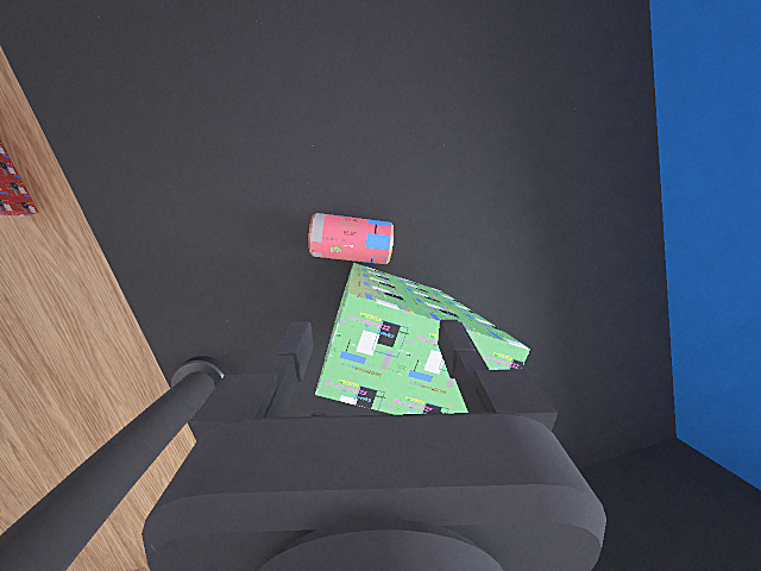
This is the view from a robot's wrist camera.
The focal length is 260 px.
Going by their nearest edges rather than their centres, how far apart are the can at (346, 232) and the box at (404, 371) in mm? 6 mm.
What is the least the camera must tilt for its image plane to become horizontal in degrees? 11 degrees.
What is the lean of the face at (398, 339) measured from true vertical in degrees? 90 degrees.
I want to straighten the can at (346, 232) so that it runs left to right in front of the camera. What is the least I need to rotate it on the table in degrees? 7 degrees.
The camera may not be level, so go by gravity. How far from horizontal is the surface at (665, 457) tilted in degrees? 90 degrees.
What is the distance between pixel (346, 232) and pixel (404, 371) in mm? 226 mm.
